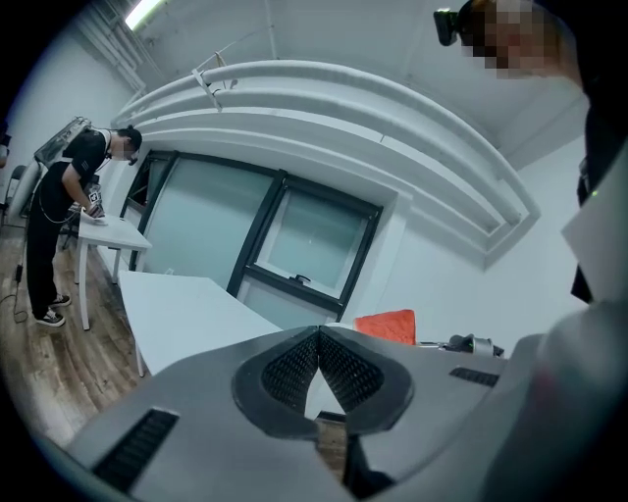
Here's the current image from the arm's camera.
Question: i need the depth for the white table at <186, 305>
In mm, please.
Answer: 512 millimetres

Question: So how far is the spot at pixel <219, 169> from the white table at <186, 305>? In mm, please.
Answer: 1445 millimetres

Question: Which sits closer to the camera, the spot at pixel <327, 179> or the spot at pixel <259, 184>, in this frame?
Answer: The spot at pixel <327, 179>

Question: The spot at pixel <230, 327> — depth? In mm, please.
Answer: 539 millimetres

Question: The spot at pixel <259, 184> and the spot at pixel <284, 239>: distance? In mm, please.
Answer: 592 millimetres

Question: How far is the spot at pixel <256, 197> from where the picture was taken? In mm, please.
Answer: 1255 millimetres

